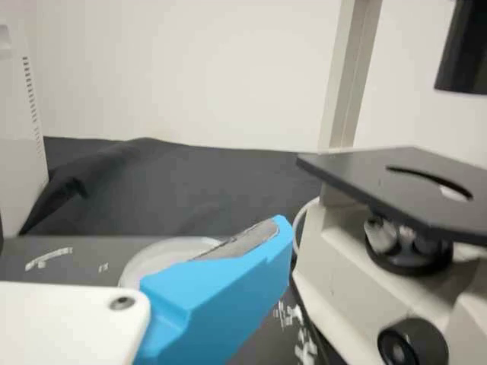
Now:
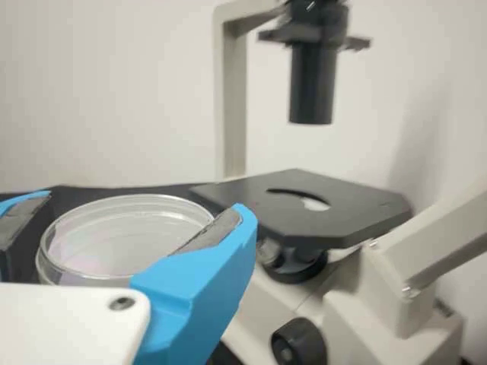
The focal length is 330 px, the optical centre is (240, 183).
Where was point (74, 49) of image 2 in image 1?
out of view
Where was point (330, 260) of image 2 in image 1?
[452, 255]
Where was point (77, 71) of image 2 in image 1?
[173, 18]
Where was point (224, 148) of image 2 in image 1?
[338, 112]
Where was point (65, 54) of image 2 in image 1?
out of view
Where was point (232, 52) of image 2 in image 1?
out of view
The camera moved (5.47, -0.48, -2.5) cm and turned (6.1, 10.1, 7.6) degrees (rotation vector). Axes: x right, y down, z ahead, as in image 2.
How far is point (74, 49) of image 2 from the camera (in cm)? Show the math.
In image 1: out of view, so can't triangulate
Estimated depth ≈ 85.4 cm
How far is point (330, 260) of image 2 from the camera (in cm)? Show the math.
In image 1: (452, 255)
Lens distortion: small
With the camera's turn undone = (452, 255) rotated by (-6.1, -10.1, -7.6) degrees = (390, 261)
Shift in x = 390 − 330 = 60 px
Pixels from centre = 390 − 240 = 150 px
Depth = (focal length × move right − pixels from centre × move ahead) ÷ shift = (330 × 5.47 − 150 × (-2.5)) ÷ 60 = (1805.1 − (-375)) ÷ 60 = 2180.1 ÷ 60 = 36.3 cm
